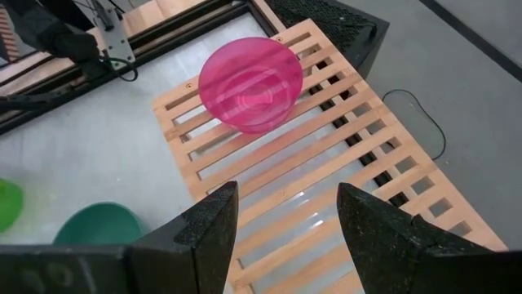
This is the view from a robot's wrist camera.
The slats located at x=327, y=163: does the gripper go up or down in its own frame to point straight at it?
To aim directly at the slats located at x=327, y=163, the end effector must shift, in its own frame, down.
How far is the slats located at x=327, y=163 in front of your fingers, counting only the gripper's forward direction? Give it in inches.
7.1 in or so.
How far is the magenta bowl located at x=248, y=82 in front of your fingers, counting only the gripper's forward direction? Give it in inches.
10.3 in or so.
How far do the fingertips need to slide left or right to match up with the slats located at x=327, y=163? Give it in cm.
6.0 cm right to line up with the slats located at x=327, y=163.
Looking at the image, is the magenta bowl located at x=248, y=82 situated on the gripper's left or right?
Left, as far as I can tell.
